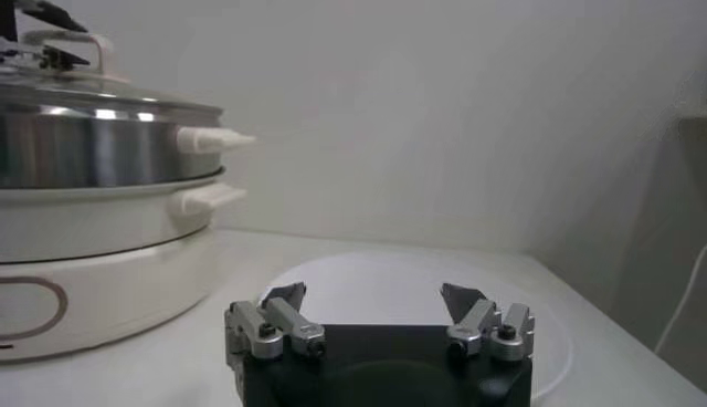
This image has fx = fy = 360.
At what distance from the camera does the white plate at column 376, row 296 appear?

The range from the camera to the white plate at column 376, row 296 is 45.0 centimetres.

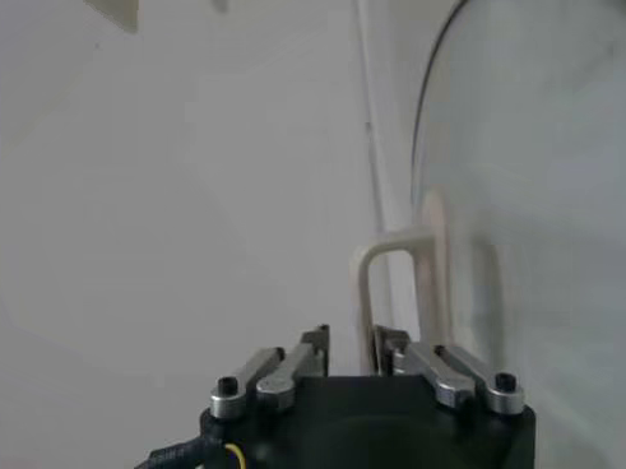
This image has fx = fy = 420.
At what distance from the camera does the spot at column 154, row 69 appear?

The range from the camera to the spot at column 154, row 69 is 51.0 centimetres.

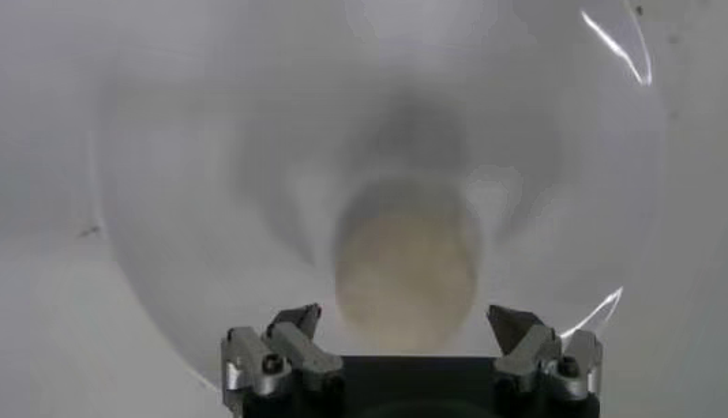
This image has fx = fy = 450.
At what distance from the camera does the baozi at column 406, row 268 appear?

The range from the camera to the baozi at column 406, row 268 is 26.0 centimetres.

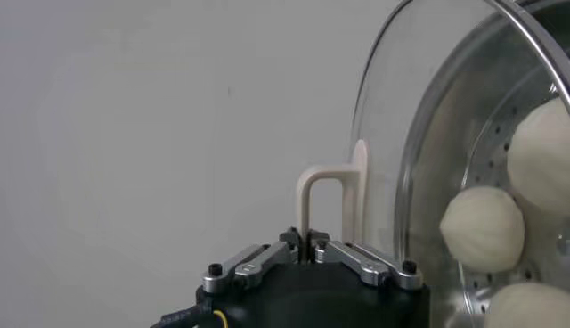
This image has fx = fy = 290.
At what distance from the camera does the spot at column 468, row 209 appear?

The range from the camera to the spot at column 468, row 209 is 26.2 centimetres.

